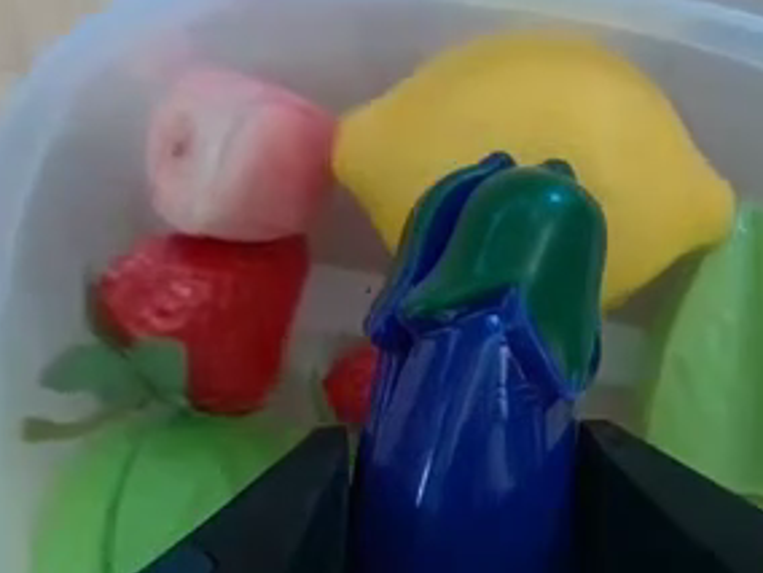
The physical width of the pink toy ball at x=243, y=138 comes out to 0.027 m.
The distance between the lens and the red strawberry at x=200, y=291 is 0.132 m.
